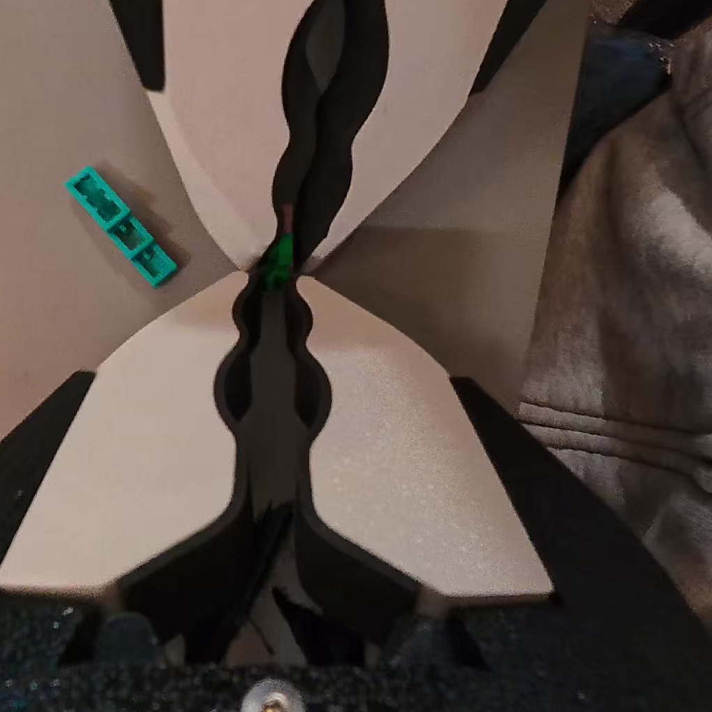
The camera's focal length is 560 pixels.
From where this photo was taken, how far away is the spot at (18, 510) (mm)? 67
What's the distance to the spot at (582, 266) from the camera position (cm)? 24.0
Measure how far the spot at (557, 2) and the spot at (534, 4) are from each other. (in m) 0.085
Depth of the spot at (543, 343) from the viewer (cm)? 23.5
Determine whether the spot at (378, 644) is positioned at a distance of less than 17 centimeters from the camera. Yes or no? yes
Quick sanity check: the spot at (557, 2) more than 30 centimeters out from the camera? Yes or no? no
